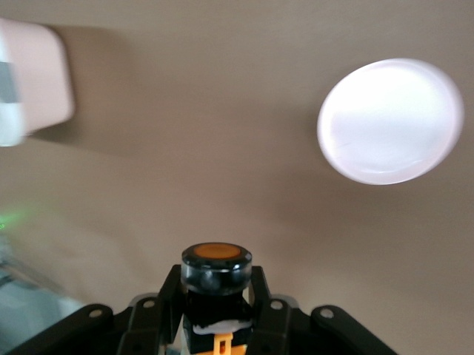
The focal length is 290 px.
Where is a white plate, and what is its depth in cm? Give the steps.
Pixel: (390, 120)
Endpoints: (375, 62), (405, 180)
Size in pixels = sqrt((405 - 375)^2 + (180 - 62)^2) = 122 px
Real size: about 18.7 cm
Depth = focal length * real size / size in pixels = 290 * 18.7 / 122 = 44.5 cm
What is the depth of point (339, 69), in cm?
43.2
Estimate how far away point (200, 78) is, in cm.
51.1
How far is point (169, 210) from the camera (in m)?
0.646
